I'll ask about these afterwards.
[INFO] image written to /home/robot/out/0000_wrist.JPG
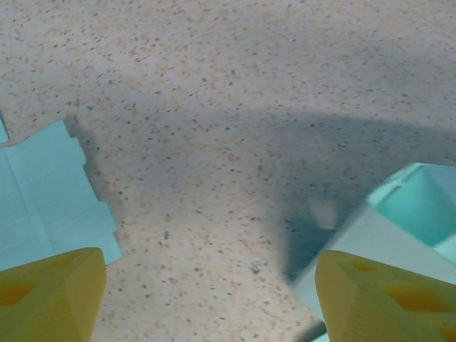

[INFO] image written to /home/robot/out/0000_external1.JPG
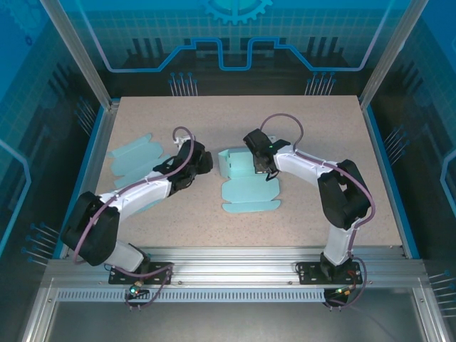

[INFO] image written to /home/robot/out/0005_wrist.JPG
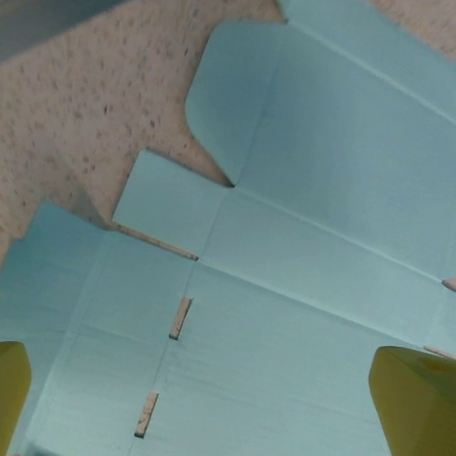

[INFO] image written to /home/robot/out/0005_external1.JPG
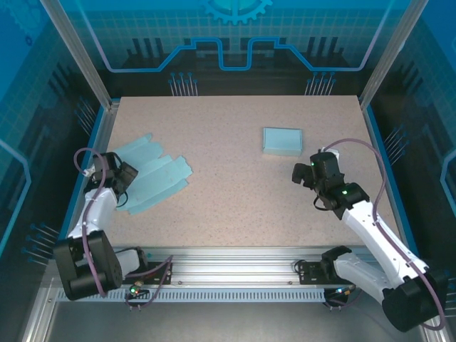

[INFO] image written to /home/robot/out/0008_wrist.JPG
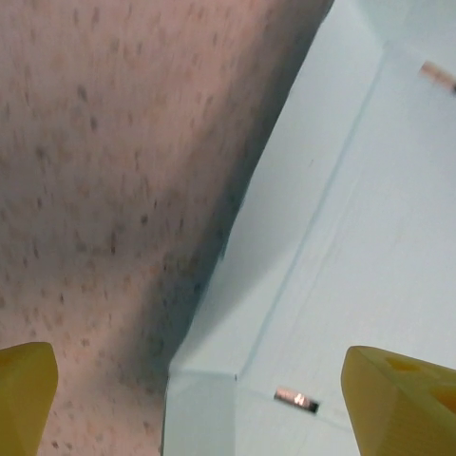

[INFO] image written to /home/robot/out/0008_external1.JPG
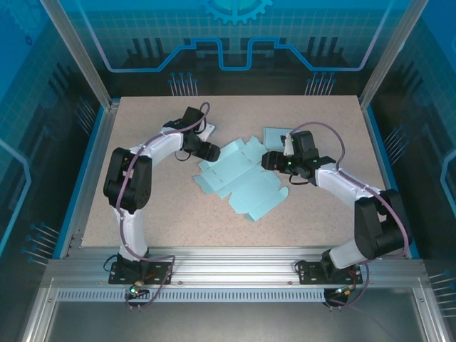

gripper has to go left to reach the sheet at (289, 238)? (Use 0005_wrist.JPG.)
no
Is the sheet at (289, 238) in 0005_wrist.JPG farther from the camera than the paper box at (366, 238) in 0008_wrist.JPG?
yes
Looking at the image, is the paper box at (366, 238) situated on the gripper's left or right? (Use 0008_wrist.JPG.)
right
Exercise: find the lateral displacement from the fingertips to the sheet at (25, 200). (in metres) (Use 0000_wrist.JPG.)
left: 0.12 m
